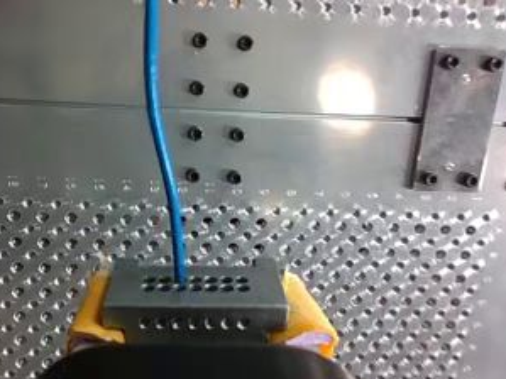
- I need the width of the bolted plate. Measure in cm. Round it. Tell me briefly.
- 5 cm wide.
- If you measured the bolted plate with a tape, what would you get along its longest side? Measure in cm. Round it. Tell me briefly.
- Around 10 cm, longest side.
